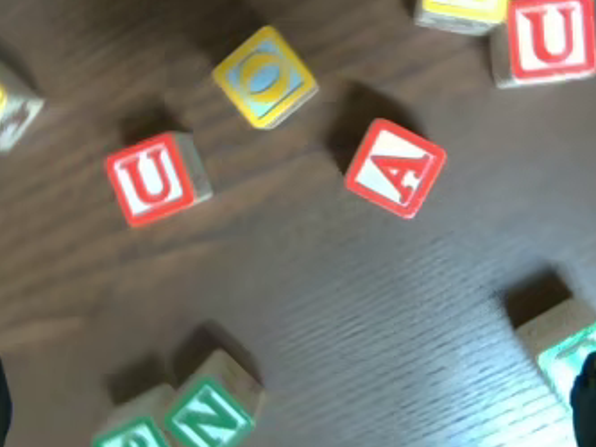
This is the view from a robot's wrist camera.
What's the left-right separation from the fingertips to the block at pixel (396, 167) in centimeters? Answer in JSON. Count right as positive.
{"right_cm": 4.3}

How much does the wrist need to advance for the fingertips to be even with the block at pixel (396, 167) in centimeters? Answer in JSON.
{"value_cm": 12.9}

